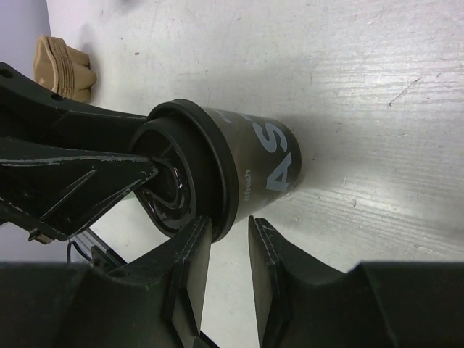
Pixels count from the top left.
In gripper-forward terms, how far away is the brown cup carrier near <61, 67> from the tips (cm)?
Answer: 32.0 centimetres
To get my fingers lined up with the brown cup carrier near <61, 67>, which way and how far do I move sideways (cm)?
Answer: left by 25.4 centimetres
